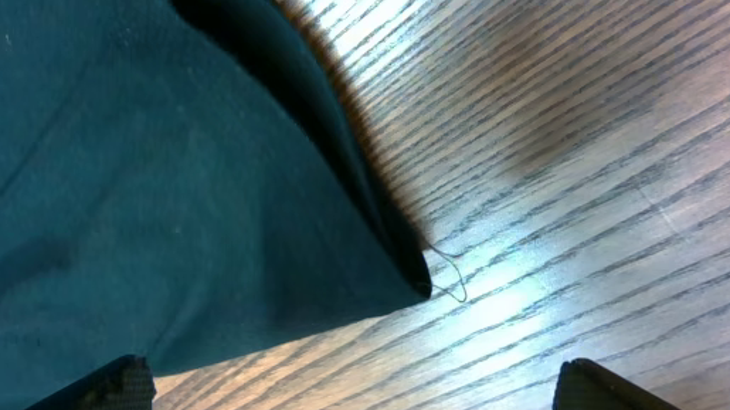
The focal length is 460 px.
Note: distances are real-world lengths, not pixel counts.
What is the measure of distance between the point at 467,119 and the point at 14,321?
20.6cm

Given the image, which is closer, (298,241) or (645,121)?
(645,121)

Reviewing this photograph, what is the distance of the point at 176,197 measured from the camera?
0.152 meters

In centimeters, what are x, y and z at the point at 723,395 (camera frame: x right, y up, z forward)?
(11.6, -6.1, 14.9)

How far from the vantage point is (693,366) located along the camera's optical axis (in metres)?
0.146

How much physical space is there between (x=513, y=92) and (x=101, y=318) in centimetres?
17.6

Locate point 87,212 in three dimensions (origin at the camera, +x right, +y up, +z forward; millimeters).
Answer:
(-100, -3, 161)

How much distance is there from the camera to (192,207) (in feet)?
0.501

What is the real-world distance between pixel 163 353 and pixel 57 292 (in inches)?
1.96

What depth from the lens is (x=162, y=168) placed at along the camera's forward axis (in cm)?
14.9

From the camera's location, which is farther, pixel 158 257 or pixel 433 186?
pixel 158 257

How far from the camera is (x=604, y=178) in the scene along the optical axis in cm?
12.8

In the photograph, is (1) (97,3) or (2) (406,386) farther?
(2) (406,386)

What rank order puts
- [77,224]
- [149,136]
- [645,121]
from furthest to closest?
[77,224] > [149,136] > [645,121]

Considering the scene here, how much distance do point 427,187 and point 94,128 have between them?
0.357 feet

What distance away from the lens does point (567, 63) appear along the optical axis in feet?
0.385

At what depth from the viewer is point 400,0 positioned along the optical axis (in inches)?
4.66

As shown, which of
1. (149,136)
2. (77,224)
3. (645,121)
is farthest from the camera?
(77,224)

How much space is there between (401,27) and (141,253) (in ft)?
0.394

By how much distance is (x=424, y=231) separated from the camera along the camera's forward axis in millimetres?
145

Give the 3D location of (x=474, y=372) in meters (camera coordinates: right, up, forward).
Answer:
(0.039, -0.060, 0.164)

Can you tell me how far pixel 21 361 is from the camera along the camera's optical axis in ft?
0.667
